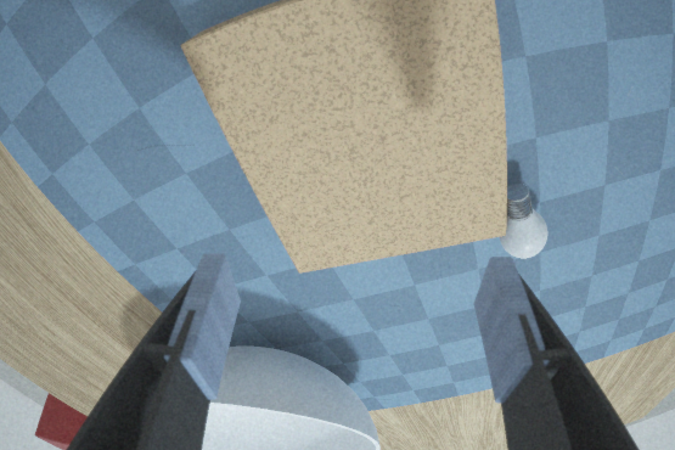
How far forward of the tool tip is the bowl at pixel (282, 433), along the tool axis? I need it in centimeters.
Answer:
Around 5.7 centimeters
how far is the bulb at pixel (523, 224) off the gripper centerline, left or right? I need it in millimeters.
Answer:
Right: 73 millimeters
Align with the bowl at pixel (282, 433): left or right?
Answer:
Left
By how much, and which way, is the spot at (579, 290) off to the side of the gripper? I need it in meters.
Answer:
Right: 0.150 meters
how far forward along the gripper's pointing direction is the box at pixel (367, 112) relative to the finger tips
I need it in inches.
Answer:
Around 2.2 inches
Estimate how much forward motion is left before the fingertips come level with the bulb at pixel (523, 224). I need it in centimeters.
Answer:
Around 6.1 centimeters
